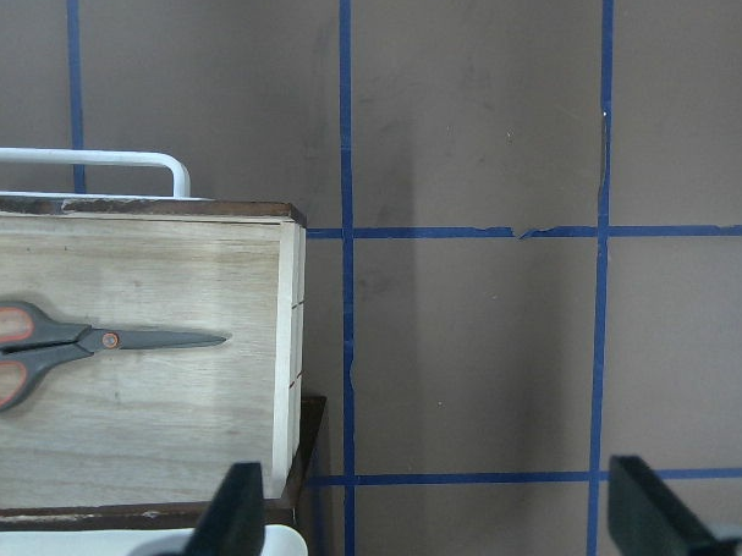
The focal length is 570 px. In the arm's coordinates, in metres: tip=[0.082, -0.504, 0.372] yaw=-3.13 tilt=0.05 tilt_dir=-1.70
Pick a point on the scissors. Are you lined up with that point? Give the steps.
Scissors: at (36, 342)
Spot straight below the gripper: (401, 309)
Error right in the image ≈ -0.265 m
Error up in the image ≈ -0.003 m
Image right, in the arm's axes = (cos(yaw), sin(yaw)) = (cos(-3.13), sin(-3.13)) = (-1.000, -0.012)
Image up, in the arm's axes = (-sin(yaw), cos(yaw)) = (0.012, -1.000)
Move = error right · image right + error up · image up = -0.265 · (-1.000, -0.012) + (-0.003) · (0.012, -1.000) = (0.265, 0.006) m
Target = tip + move = (0.082, -0.504) + (0.265, 0.006) = (0.347, -0.498) m
Distance to move = √(0.265² + 0.006²) = 0.265 m
Lined up (within 0.02 m)? 0.265 ≥ 0.02, so no
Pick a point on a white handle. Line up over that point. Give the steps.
White handle: at (5, 155)
Spot straight below the gripper: (401, 309)
Error right in the image ≈ -0.269 m
Error up in the image ≈ 0.128 m
Image right, in the arm's axes = (cos(yaw), sin(yaw)) = (cos(-3.13), sin(-3.13)) = (-1.000, -0.012)
Image up, in the arm's axes = (-sin(yaw), cos(yaw)) = (0.012, -1.000)
Move = error right · image right + error up · image up = -0.269 · (-1.000, -0.012) + 0.128 · (0.012, -1.000) = (0.271, -0.125) m
Target = tip + move = (0.082, -0.504) + (0.271, -0.125) = (0.353, -0.629) m
Distance to move = √(0.271² + (-0.125)²) = 0.298 m
Lined up before moving (within 0.02 m)? 0.298 ≥ 0.02, so no
